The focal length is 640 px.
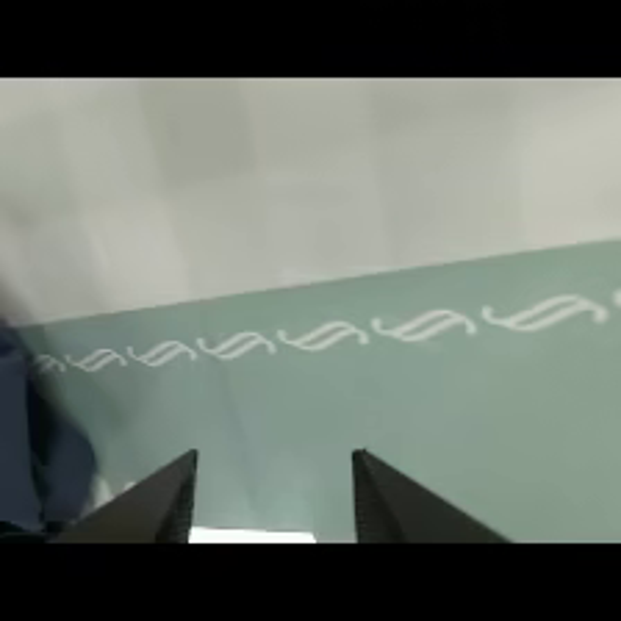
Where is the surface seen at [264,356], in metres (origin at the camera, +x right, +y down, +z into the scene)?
(-0.002, 0.004, 0.240)

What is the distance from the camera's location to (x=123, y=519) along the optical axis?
14.0cm

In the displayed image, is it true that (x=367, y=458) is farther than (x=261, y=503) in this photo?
No

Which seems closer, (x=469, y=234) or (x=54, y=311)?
(x=469, y=234)

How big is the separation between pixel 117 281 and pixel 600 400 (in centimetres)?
18.0

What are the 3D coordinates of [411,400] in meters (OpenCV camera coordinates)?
(0.049, 0.019, 0.218)

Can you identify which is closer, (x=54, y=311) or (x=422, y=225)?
(x=422, y=225)

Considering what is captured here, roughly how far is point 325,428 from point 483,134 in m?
0.115

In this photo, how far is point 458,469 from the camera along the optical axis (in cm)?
22.0

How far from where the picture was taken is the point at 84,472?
307 mm

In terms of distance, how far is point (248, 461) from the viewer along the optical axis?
0.859 ft

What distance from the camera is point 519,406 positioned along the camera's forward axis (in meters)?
0.202

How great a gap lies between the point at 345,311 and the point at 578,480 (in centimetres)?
9.2

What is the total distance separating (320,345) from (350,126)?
75 mm

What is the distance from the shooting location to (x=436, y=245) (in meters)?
0.197

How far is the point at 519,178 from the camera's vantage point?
0.594ft

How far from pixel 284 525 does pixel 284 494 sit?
16mm

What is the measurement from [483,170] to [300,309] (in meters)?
0.076

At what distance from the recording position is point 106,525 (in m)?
0.137

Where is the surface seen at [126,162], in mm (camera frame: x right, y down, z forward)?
(-54, -69, 238)

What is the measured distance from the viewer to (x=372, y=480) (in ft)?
0.563
